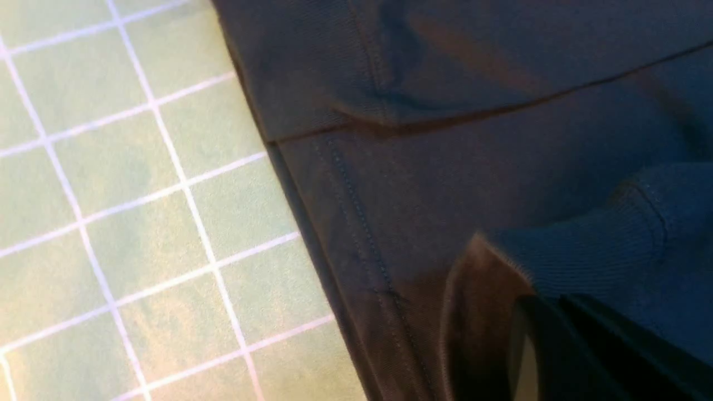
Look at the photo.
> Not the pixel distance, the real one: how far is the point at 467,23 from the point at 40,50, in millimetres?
179 millimeters
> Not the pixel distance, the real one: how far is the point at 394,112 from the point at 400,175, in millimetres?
27 millimeters
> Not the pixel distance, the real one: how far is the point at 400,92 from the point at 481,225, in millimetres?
66 millimeters
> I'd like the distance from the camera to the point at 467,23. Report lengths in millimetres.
215 millimeters
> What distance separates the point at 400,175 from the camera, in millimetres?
214 millimeters
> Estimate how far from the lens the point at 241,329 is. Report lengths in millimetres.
208 millimeters
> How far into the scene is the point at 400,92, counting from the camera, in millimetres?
215 millimeters
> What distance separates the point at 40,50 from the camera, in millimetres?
210 millimeters
